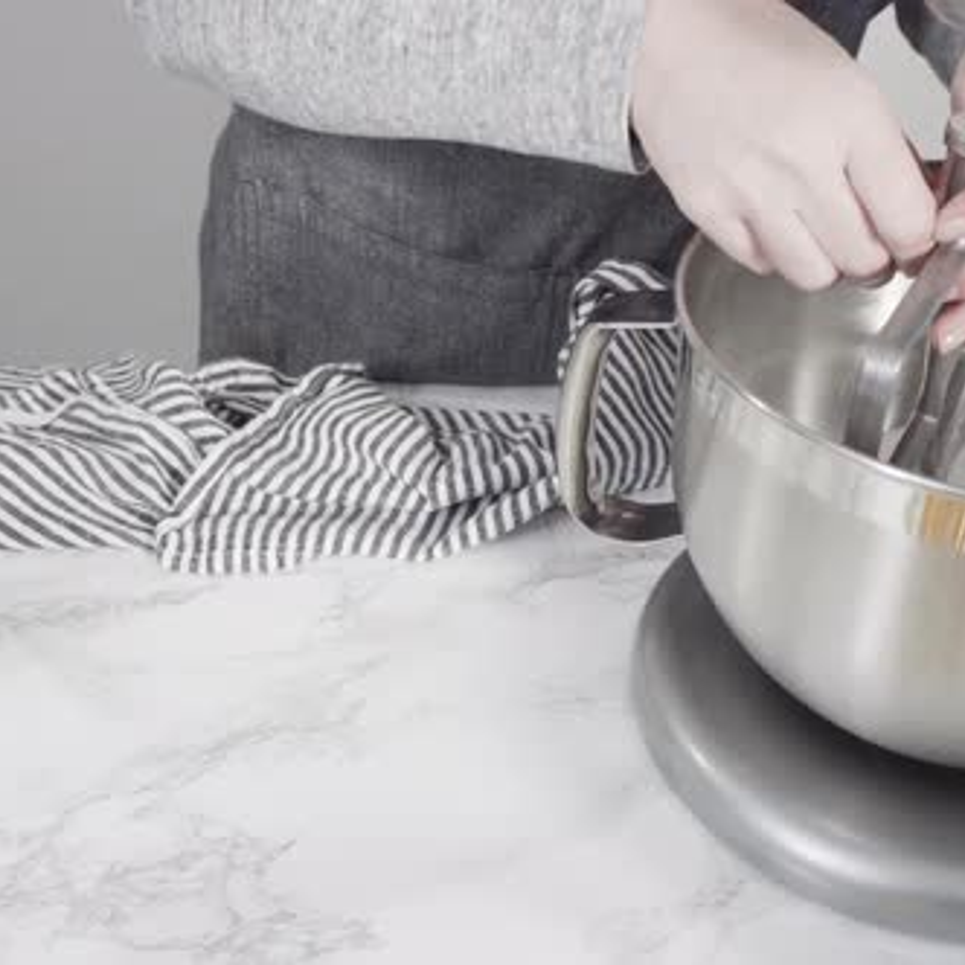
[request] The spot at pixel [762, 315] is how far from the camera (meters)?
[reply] 0.979 m.
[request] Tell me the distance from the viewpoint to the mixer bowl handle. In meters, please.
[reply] 0.929 m.
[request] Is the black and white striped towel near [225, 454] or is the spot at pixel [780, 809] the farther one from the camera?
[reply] The black and white striped towel near [225, 454].
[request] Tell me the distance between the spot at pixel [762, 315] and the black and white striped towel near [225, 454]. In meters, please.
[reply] 0.269 m.
